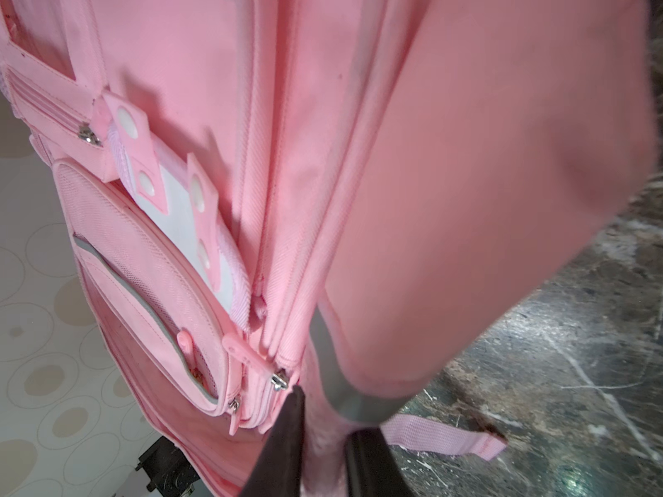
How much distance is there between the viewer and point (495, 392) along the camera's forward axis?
20.4cm

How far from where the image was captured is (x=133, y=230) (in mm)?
173

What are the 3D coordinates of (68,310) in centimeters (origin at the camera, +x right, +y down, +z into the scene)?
(-55.5, 12.3, 56.9)

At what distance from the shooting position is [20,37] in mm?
166

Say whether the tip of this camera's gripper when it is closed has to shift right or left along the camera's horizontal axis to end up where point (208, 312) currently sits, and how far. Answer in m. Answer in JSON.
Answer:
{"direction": "left", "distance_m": 0.066}

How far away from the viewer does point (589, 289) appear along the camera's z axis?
0.497 feet

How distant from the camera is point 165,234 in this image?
0.504 feet

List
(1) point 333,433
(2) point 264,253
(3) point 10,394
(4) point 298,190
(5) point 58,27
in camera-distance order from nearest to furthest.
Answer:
(1) point 333,433 < (4) point 298,190 < (2) point 264,253 < (5) point 58,27 < (3) point 10,394

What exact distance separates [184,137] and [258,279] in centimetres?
6.2

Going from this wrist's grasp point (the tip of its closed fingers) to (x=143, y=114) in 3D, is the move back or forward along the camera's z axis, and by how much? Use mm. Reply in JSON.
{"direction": "forward", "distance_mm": 18}

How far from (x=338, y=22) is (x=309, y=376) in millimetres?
84

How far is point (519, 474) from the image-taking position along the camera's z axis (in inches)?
8.56

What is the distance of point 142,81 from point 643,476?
32.8 cm

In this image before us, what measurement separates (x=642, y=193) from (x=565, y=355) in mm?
92

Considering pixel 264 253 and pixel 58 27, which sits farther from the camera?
pixel 58 27

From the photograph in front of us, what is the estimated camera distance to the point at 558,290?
160 mm

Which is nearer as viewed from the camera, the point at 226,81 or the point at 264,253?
the point at 226,81

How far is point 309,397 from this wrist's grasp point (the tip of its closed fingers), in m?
0.025

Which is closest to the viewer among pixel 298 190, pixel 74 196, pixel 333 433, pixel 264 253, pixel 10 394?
pixel 333 433

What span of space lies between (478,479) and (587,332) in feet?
0.538

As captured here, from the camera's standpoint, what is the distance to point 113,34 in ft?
0.375

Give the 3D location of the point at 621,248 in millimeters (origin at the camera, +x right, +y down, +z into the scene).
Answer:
(140, 0, 139)

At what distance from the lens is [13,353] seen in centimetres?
50.8

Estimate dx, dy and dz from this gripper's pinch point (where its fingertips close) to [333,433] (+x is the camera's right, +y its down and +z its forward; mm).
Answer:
(3, -8, -26)

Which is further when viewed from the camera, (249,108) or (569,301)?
(569,301)

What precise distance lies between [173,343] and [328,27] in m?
0.221

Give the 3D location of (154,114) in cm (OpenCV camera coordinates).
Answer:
(-7.7, -5.4, 11.8)
